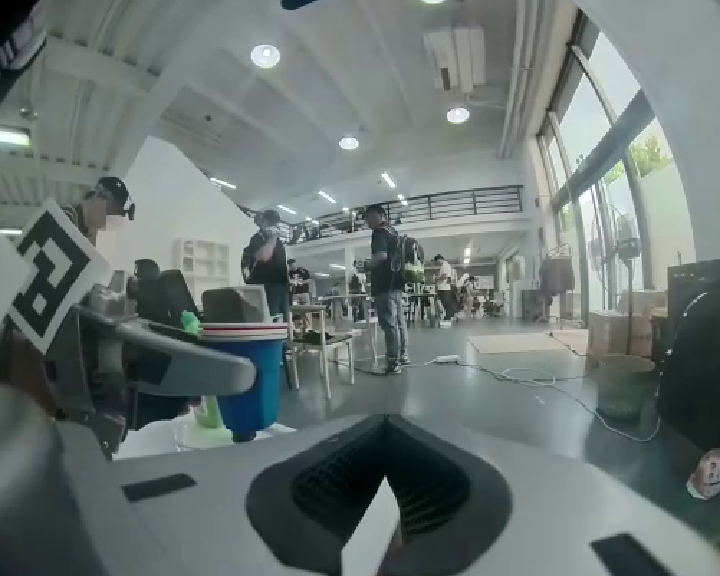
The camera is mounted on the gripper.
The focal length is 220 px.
(1) how far between the cup at (265, 400) and point (325, 374)
Measure in m. Reply in plain English.
Solution: My estimate is 1.43 m.
(2) Determine whether the cup at (265, 400) or point (403, 213) is closer to the camera. Reply in plain English.
Solution: That would be the cup at (265, 400).
(3) For this photo, is point (347, 358) or point (473, 336) closer to the camera? Reply in plain English.
Solution: The closer one is point (347, 358).
(4) How far off is point (302, 119) from whoever took this picture? Measure in m. Reply in plain English.
Solution: Point (302, 119) sits about 5.14 m away.
(5) which is deeper point (439, 298) or point (325, 374)
Reply in plain English.
Solution: That's point (439, 298).
